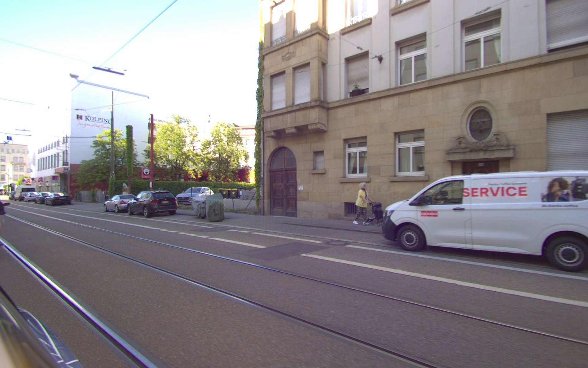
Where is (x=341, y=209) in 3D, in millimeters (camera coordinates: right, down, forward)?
(2355, 1159, 13873)

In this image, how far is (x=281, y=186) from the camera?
1673 cm

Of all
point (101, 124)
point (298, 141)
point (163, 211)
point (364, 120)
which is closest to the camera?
point (364, 120)

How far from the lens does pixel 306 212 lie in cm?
1519

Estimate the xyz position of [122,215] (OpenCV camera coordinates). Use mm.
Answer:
(-11527, 2179, 21095)

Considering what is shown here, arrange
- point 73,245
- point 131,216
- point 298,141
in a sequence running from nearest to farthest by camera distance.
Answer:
1. point 73,245
2. point 298,141
3. point 131,216

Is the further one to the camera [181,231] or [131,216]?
[131,216]

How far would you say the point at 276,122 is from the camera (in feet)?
51.2

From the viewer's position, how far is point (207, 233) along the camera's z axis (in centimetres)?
1119

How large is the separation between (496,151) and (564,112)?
6.71ft

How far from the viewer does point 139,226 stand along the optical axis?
13493 mm

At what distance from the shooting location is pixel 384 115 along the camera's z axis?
1252 centimetres

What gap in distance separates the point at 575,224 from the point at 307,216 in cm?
1047

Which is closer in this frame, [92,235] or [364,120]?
[92,235]

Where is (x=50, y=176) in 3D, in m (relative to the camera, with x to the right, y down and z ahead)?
(-40.26, -1.08, 51.55)

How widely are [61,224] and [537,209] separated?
1821 cm

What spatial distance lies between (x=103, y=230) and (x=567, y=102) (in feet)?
53.8

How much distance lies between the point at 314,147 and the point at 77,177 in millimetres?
39352

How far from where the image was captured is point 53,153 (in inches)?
1987

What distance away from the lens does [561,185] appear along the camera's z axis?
604cm

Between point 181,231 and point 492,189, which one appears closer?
point 492,189

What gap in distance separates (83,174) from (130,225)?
3271 cm

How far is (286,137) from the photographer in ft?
52.9
